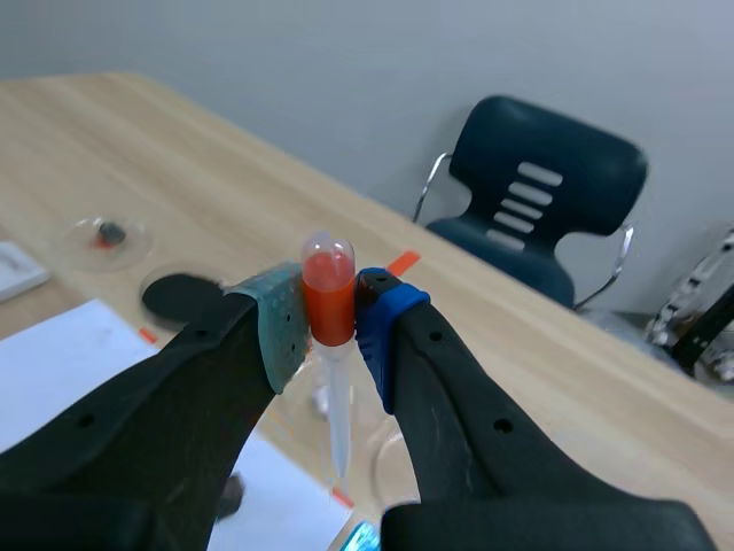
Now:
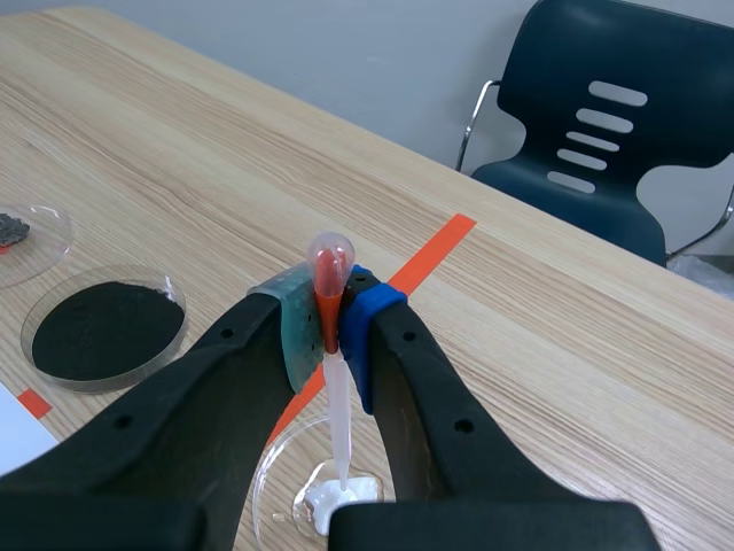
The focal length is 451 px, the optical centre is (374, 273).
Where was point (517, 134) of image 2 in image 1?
[464, 198]
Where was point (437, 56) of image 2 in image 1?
[403, 130]
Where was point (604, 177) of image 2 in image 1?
[530, 238]
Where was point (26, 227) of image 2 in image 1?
[125, 233]
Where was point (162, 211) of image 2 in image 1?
[210, 231]
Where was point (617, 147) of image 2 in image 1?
[540, 215]
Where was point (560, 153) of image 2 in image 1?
[496, 215]
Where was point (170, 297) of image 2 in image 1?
[222, 285]
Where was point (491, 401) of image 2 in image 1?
hidden
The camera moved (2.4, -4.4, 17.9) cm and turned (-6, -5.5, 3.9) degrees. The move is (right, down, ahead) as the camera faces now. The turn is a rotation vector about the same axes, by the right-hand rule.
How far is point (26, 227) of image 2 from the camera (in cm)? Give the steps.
In image 1: (125, 233)
Lens distortion: small
With the camera's turn undone = (125, 233) rotated by (6, 5.5, -3.9) degrees = (173, 203)
Shift in x = 173 - 26 = 147 px
Pixels from centre = 173 - 374 = -201 px
Depth = (focal length · move right - pixels from centre · move ahead) / shift = (451 · 2.4 - (-201) · 17.9) / 147 = (1082.4 - (-3597.9)) / 147 = 4680.3 / 147 = 31.8 cm
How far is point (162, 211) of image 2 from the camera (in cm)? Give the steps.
In image 1: (210, 231)
Lens distortion: small
With the camera's turn undone = (210, 231) rotated by (6, 5.5, -3.9) degrees = (252, 194)
Shift in x = 252 - 162 = 90 px
Pixels from centre = 252 - 374 = -122 px
Depth = (focal length · move right - pixels from centre · move ahead) / shift = (451 · 2.4 - (-122) · 17.9) / 90 = (1082.4 - (-2183.8)) / 90 = 3266.2 / 90 = 36.3 cm
